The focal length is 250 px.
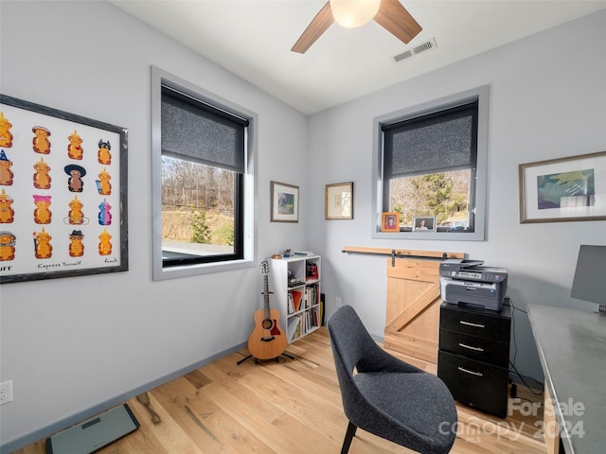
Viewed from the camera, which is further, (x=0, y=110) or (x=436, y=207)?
(x=436, y=207)

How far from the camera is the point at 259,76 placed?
2.49m

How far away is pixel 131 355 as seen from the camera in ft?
5.95

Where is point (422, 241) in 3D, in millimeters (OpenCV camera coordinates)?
(1205, 148, 2488)

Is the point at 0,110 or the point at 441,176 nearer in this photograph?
the point at 0,110

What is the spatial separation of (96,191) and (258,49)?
169cm

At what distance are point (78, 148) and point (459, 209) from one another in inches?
121

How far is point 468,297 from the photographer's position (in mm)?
1820

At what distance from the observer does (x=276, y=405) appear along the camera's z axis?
69.6 inches

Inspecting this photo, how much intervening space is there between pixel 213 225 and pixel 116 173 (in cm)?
94

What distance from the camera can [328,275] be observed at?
10.4 ft

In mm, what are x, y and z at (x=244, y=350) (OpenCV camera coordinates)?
(-600, 1274, 2549)

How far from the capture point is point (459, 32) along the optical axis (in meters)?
1.92

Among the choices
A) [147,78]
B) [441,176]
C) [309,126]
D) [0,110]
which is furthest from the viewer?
[309,126]

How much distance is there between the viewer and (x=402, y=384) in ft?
4.21

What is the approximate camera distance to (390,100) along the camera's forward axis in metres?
2.66

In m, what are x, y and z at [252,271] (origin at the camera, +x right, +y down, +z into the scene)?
(-0.55, 0.49, 2.67)

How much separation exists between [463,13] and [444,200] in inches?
58.1

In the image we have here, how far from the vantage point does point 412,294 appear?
2428 millimetres

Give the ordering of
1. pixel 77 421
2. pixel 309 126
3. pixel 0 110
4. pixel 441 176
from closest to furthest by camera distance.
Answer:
1. pixel 0 110
2. pixel 77 421
3. pixel 441 176
4. pixel 309 126

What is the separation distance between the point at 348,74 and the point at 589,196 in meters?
2.15

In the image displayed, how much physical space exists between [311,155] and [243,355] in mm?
2484

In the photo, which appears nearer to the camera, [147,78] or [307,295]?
[147,78]
